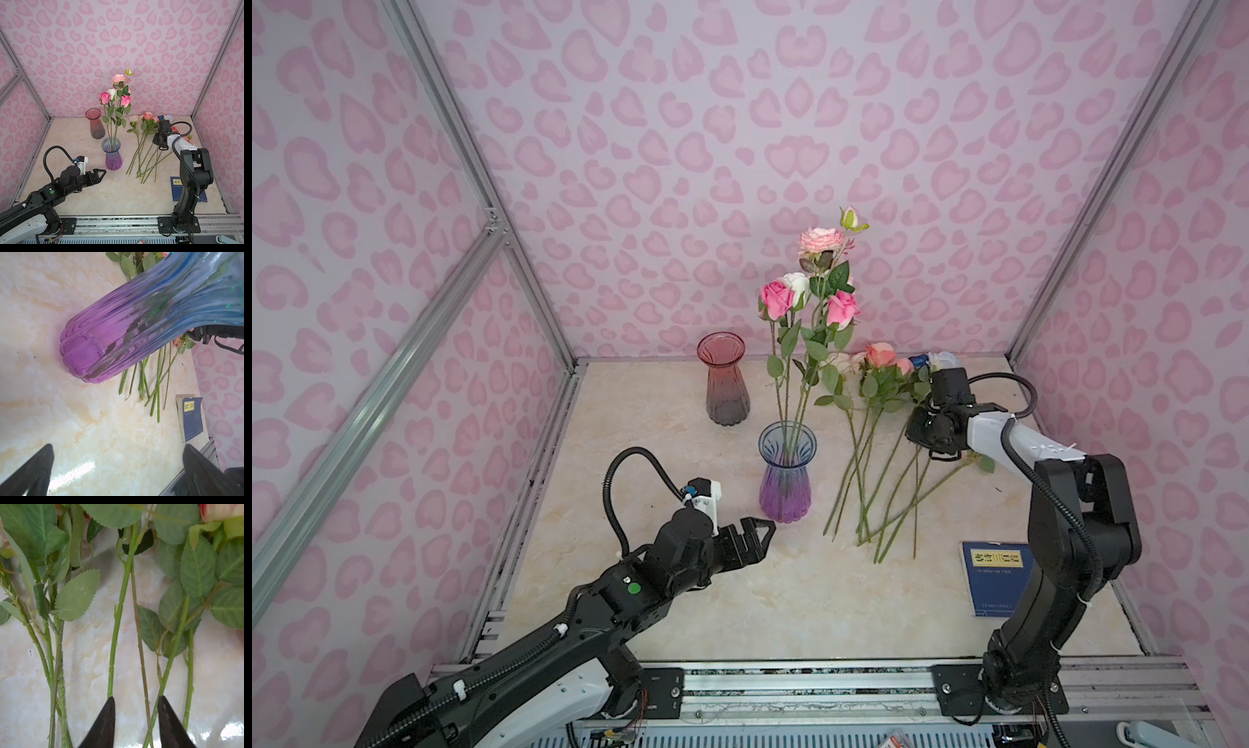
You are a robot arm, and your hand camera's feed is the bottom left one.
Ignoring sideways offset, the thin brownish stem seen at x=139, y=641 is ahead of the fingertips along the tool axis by 7.1 centimetres.
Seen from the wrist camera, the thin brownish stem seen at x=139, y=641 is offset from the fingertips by 0.6 centimetres to the right.
